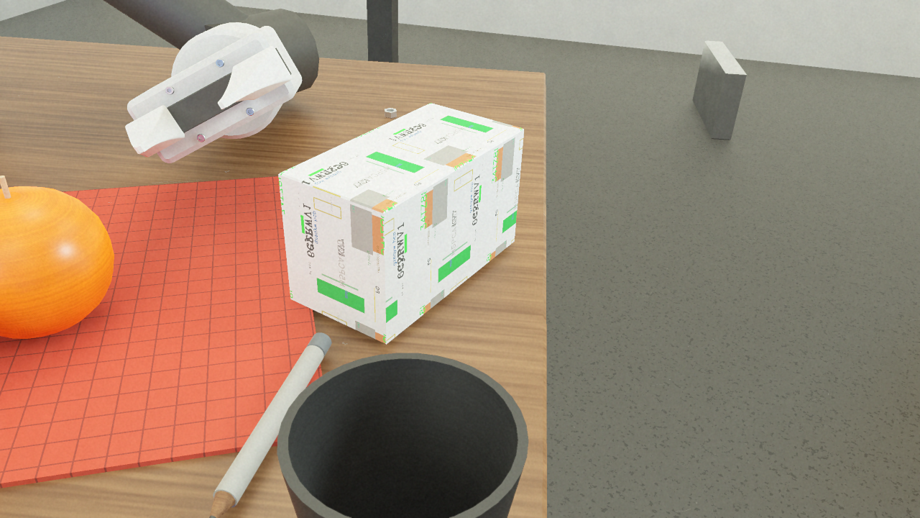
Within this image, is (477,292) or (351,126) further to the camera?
(351,126)

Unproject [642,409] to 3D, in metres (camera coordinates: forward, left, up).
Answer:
(1.295, -0.317, -0.260)

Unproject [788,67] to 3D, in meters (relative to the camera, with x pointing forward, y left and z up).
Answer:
(3.042, -1.336, 0.777)

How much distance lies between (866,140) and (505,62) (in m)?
1.317

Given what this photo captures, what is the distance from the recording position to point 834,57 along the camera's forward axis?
303.6 centimetres

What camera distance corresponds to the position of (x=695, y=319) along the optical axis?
1.528m

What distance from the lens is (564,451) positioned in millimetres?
1204

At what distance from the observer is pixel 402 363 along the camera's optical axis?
0.789 feet

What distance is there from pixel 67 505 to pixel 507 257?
0.257 meters

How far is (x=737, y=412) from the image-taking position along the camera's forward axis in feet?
4.253

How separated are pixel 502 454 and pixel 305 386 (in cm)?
13.1

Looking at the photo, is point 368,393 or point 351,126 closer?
point 368,393

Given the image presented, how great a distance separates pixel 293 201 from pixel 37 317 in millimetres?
123

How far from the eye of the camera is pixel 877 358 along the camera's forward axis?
56.67 inches

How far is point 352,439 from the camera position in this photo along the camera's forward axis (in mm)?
244

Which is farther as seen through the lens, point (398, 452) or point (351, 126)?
point (351, 126)

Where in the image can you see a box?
(399, 216)

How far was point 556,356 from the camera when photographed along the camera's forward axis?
55.45 inches
